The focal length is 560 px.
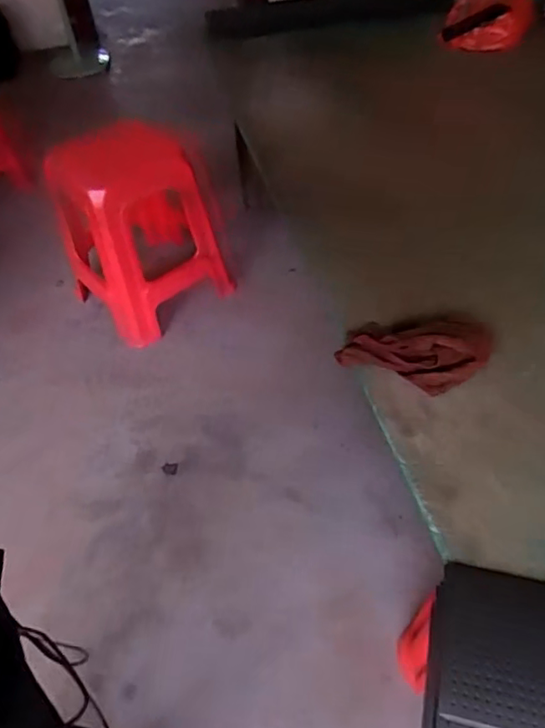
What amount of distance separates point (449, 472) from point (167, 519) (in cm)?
76.2

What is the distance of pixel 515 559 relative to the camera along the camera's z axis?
55.6 centimetres

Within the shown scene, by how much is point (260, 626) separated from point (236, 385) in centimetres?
58.6

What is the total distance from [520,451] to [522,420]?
49mm

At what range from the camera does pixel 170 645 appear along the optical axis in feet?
3.436

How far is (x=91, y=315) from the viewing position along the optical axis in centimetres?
166.9

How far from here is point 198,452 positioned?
1329 millimetres

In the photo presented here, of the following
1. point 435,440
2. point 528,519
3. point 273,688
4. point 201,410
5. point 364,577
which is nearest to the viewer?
point 528,519

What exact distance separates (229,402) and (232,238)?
59.7 cm

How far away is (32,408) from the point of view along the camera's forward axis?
146.3 cm

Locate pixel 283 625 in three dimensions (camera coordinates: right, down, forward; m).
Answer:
(0.021, 0.493, 1.061)

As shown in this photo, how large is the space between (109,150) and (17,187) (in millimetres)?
777

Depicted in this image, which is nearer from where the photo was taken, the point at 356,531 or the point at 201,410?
the point at 356,531

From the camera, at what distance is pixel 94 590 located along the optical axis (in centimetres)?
112.2

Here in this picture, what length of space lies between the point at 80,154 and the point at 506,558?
121.5 cm

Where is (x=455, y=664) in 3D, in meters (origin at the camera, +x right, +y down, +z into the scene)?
(0.153, 0.252, 0.472)

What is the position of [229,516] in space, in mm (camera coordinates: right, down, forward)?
(-93, 331, 1218)

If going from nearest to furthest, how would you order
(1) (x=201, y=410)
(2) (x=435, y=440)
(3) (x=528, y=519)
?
(3) (x=528, y=519) < (2) (x=435, y=440) < (1) (x=201, y=410)

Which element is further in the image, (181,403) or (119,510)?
(181,403)

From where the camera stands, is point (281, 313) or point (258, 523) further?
point (281, 313)

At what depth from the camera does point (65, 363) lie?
155.9cm

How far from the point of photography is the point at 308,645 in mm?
1032

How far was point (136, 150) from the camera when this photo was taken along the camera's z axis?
1260mm
